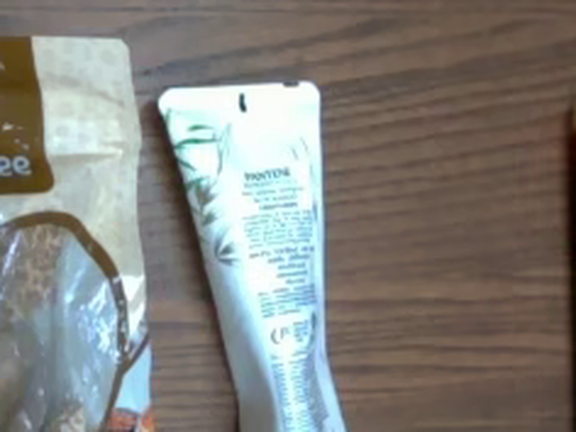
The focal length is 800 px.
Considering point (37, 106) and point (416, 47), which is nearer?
point (37, 106)

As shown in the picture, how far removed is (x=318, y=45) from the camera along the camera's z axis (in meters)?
0.373

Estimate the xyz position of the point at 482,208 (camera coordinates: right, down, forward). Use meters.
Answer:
(0.089, -0.003, 0.404)

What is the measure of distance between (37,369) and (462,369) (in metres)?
0.205

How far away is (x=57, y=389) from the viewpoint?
0.988ft

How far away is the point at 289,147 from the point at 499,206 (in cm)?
12.4

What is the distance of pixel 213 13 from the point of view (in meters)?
0.354

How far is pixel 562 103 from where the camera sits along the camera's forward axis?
42.3 centimetres

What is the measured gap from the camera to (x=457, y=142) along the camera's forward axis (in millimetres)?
400

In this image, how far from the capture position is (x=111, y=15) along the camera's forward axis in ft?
1.100

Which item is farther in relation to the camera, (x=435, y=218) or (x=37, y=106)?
(x=435, y=218)

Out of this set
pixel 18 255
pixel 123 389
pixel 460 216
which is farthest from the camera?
pixel 460 216

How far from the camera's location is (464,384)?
0.398 m

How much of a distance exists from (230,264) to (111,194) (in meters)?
0.058

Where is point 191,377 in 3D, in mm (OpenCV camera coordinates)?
(-42, 71, 344)

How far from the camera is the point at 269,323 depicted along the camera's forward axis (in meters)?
0.312

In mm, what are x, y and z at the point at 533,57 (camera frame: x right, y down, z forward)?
(114, -75, 417)

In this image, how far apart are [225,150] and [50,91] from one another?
74 millimetres

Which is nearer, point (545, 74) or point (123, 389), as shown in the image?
point (123, 389)

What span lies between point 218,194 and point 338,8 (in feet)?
0.379

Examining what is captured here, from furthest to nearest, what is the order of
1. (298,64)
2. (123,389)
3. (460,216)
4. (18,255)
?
(460,216), (298,64), (123,389), (18,255)

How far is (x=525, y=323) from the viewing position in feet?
1.350

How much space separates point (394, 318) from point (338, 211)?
0.057 metres
